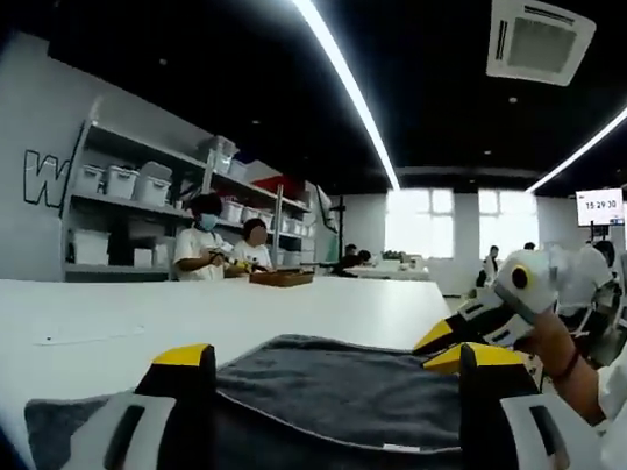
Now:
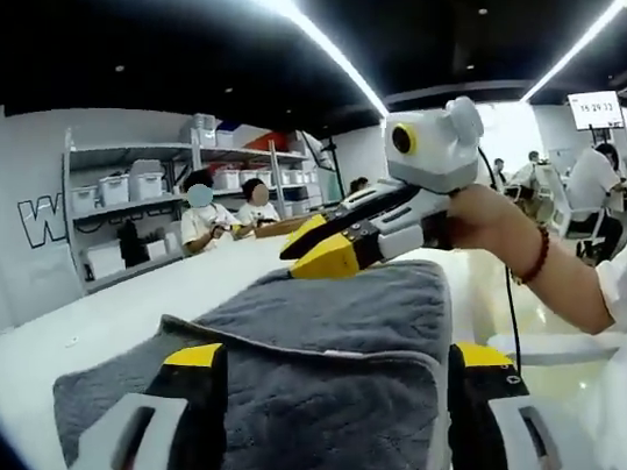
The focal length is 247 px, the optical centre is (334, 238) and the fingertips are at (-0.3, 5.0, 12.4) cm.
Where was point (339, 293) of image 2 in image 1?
[368, 378]
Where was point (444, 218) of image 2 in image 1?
[526, 338]
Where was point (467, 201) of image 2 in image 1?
[540, 325]
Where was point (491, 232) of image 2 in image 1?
[545, 344]
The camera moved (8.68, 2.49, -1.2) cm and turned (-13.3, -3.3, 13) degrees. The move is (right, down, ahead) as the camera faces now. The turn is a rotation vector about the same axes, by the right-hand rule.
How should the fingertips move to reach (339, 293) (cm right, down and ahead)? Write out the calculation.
Same point in image 1: (368, 378)
Lens distortion: too large to triangulate
Depth by eye ≈ 33.4 cm
Right of the camera ≈ 0.6 cm
Down from the camera ≈ 7.6 cm
From the fingertips = (right, down, depth) - fingertips = (0.6, 7.6, 33.4) - (-0.3, 5.0, 12.4) = (0.9, 2.6, 21.0) cm
Between the fingers? no
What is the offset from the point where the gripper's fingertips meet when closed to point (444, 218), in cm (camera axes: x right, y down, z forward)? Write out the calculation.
Same point in image 1: (526, 338)
Lens distortion: too large to triangulate
Depth by eye ≈ 18.6 cm
Right of the camera ≈ 8.9 cm
Down from the camera ≈ -1.7 cm
From the fingertips = (right, down, depth) - fingertips = (8.9, -1.7, 18.6) - (-0.3, 5.0, 12.4) = (9.2, -6.7, 6.2) cm
Between the fingers? no
